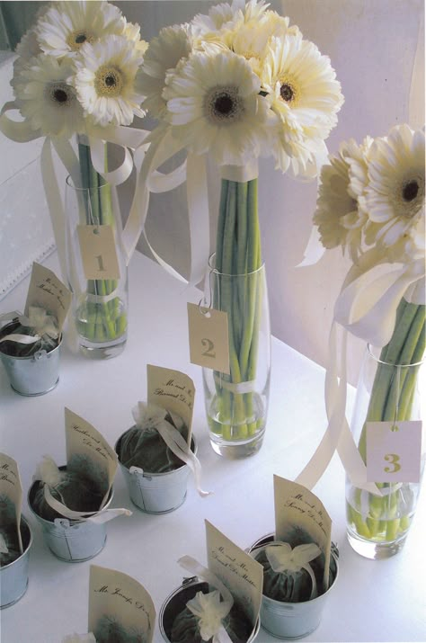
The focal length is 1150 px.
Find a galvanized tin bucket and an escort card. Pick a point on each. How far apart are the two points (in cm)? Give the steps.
Galvanized tin bucket: pixel (72, 534), depth ≈ 101.3 cm
Escort card: pixel (302, 520), depth ≈ 96.6 cm
Difference across the image ≈ 20.1 cm
Depth difference = 101.3 - 96.6 = 4.7 cm
Straight-line distance = √(difference across the image² + depth difference²) = √(20.1² + 4.7²) = 20.6 cm
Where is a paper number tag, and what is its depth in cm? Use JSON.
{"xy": [208, 338], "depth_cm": 106.8}
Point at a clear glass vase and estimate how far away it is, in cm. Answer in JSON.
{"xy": [246, 362], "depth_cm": 108.6}
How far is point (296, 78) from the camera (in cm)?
94.7
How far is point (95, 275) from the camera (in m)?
1.222
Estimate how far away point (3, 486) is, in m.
1.012
